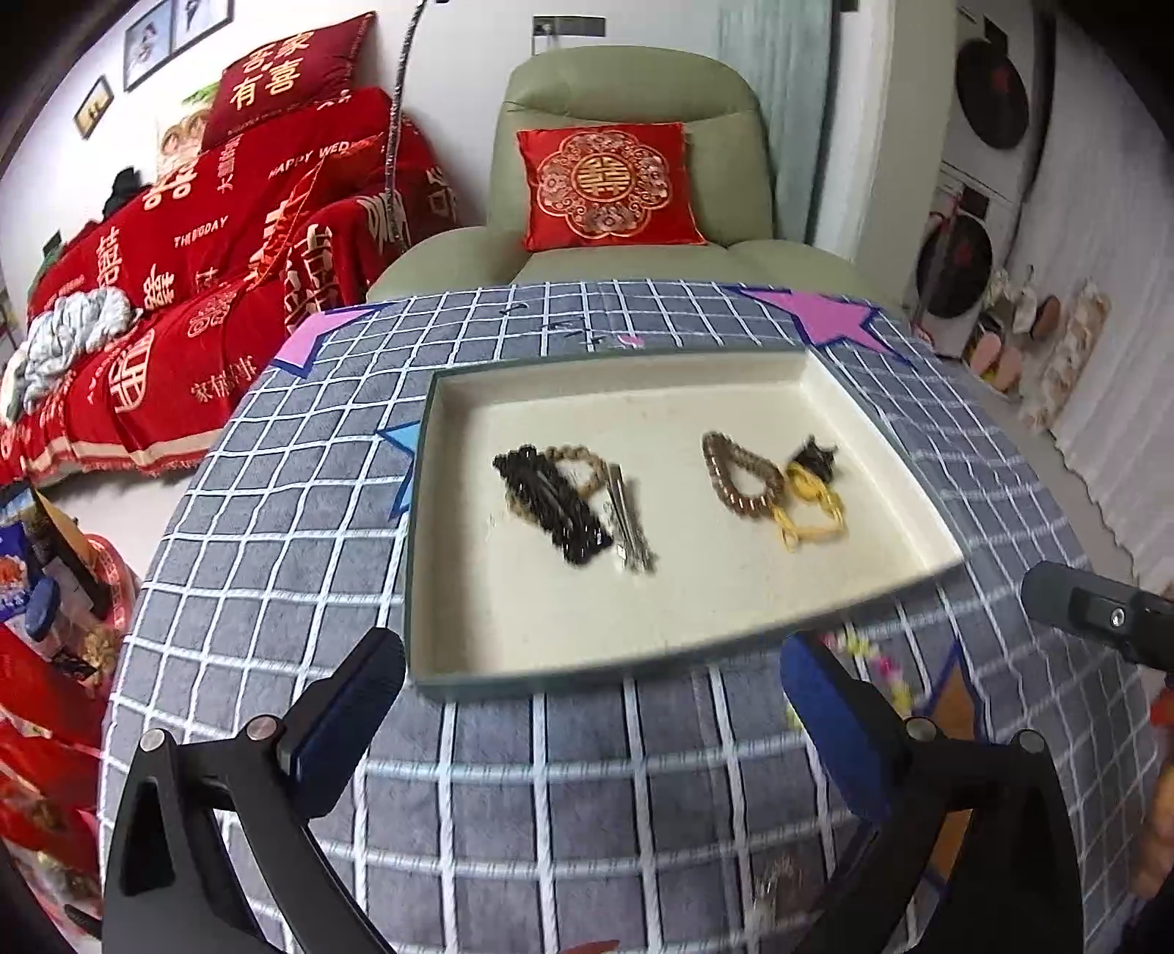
(1) Held up at the same distance, which would hide a smaller area of the wall behind it, the red embroidered cushion at (601,183) or the dark beaded hair clip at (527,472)?
Solution: the dark beaded hair clip
(2) Someone mistakenly called the smaller of these two the bigger one. Which did they call bigger, the red embroidered cushion at (601,183) or the dark beaded hair clip?
Solution: the dark beaded hair clip
